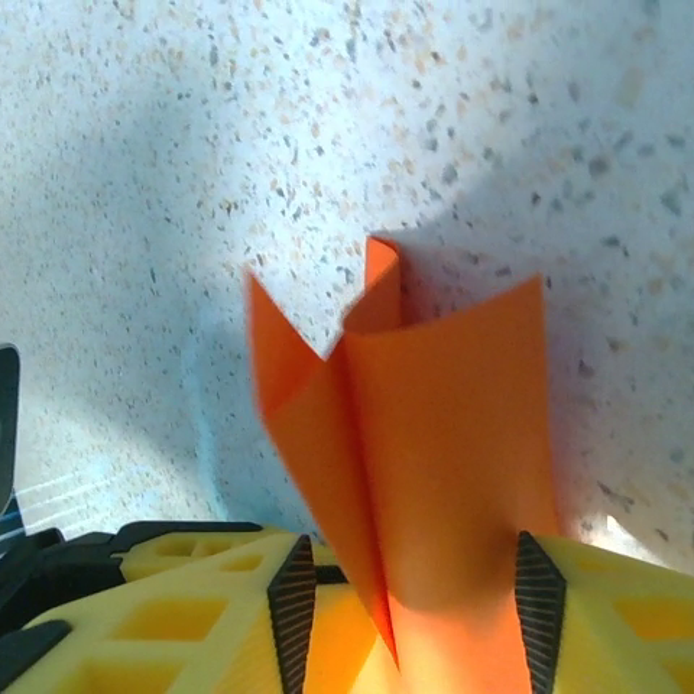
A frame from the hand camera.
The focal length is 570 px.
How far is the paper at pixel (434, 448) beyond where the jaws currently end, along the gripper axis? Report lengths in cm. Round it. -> Looks like 1 cm.
